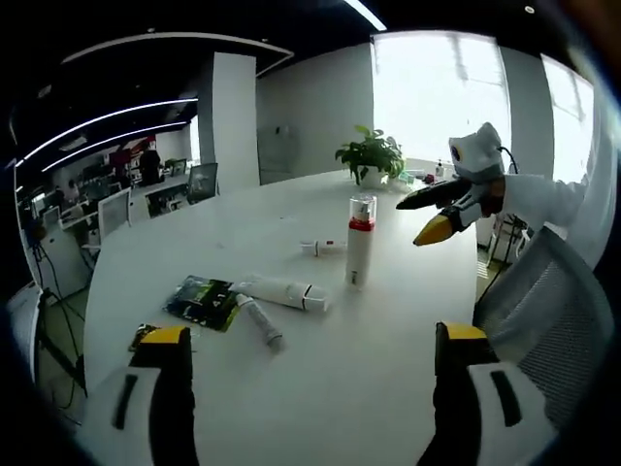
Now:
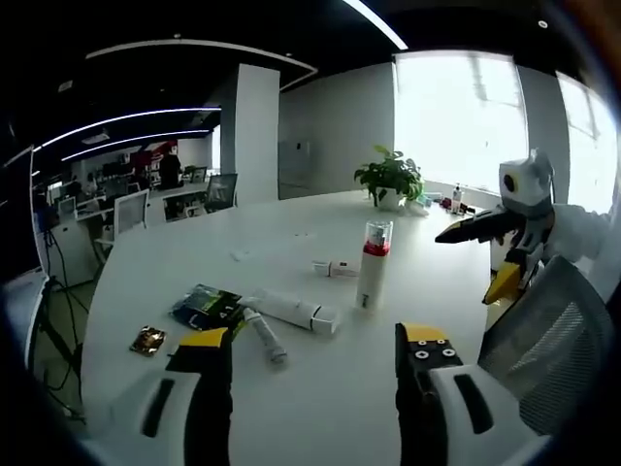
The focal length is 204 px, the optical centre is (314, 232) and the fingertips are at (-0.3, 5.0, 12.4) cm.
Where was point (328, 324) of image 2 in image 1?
[320, 302]
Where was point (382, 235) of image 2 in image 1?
[367, 210]
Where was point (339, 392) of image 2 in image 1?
[337, 370]
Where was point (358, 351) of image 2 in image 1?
[352, 328]
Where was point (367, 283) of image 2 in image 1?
[355, 260]
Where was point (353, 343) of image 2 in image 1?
[346, 320]
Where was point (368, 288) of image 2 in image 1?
[356, 264]
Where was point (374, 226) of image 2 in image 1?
[358, 202]
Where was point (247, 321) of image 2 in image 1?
[241, 307]
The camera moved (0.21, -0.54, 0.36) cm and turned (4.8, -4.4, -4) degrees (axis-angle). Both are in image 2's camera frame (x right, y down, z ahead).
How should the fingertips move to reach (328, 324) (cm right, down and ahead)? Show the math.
In image 1: (320, 302)
Lens distortion: small
With the camera's turn undone = (320, 302) rotated by (-4.8, 4.4, 4) degrees = (330, 323)
Parallax in x = 330 - 328 = 2 px, too small to triangulate
Depth: about 28.5 cm
Right of the camera: about 2.1 cm
Down from the camera: about 13.9 cm
Offset = (right, down, depth) - fingertips = (2.1, 13.9, 28.5) - (-0.3, 5.0, 12.4) = (2.4, 8.9, 16.1) cm
Between the fingers? no
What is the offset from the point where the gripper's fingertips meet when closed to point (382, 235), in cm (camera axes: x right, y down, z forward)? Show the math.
In image 1: (367, 210)
Lens distortion: small
With the camera's turn undone = (367, 210) rotated by (-4.8, 4.4, 4) degrees = (385, 231)
Parallax in y = 231 - 235 = -4 px, too small to triangulate
Depth: about 29.4 cm
Right of the camera: about 10.2 cm
Down from the camera: about 0.5 cm
Offset = (right, down, depth) - fingertips = (10.2, 0.5, 29.4) - (-0.3, 5.0, 12.4) = (10.5, -4.5, 17.0) cm
Between the fingers? no
